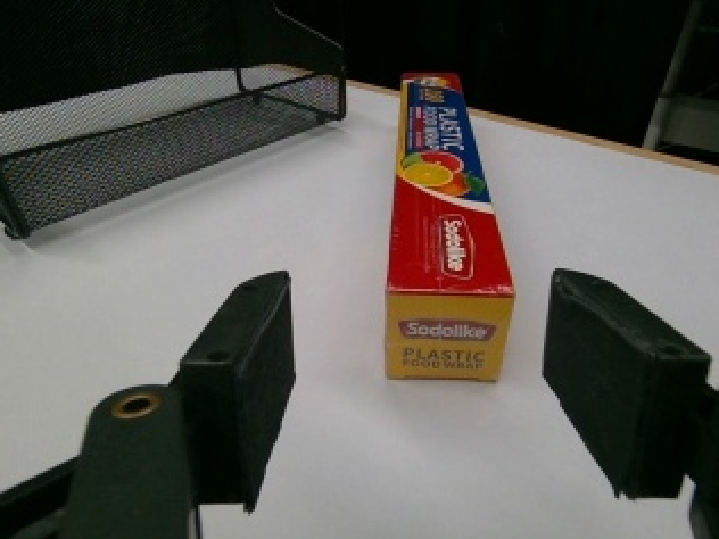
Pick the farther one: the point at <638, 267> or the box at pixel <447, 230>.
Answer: point at <638, 267>
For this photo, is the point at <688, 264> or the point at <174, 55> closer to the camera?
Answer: point at <688, 264>
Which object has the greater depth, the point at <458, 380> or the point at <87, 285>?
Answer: point at <87, 285>
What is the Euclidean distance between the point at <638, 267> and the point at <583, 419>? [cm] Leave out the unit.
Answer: 26.5
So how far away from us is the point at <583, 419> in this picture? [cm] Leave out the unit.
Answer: 8.6
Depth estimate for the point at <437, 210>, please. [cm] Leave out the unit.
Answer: 25.3
